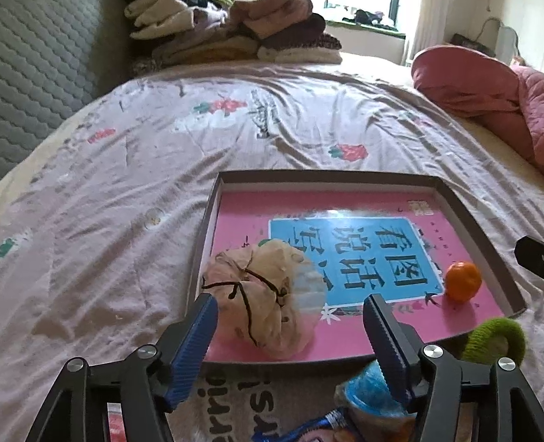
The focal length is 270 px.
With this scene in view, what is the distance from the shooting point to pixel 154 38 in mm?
915

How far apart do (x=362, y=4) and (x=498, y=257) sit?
11.718ft

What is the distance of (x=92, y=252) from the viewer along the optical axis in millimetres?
242

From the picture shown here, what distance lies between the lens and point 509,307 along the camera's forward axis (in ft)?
0.582

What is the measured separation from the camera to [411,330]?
81 mm

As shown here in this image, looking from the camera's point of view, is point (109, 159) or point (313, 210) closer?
point (313, 210)

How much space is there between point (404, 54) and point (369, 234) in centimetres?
299.9

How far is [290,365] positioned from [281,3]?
124.0cm

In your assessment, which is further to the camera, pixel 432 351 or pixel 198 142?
pixel 198 142

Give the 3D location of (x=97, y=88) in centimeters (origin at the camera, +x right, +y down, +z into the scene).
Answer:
(-66.8, -49.8, 76.5)

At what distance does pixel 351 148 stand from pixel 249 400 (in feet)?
1.295

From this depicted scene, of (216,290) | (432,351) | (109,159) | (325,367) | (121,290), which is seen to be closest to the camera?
(432,351)

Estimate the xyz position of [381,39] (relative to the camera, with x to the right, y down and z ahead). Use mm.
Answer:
(1108, -1935, 2183)

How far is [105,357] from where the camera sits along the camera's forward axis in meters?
0.169

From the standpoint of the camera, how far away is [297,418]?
14.5 cm

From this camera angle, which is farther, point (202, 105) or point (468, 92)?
point (468, 92)

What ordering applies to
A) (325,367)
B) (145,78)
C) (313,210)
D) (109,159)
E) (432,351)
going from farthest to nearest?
(145,78)
(109,159)
(313,210)
(325,367)
(432,351)

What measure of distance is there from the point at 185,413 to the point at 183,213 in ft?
0.689

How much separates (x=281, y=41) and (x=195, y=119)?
0.758m

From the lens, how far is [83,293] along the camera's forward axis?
0.208 meters

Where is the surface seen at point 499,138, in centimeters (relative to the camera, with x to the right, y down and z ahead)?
(68.9, -26.3, 57.4)

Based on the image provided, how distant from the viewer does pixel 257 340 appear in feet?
0.534

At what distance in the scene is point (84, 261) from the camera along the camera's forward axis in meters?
0.232
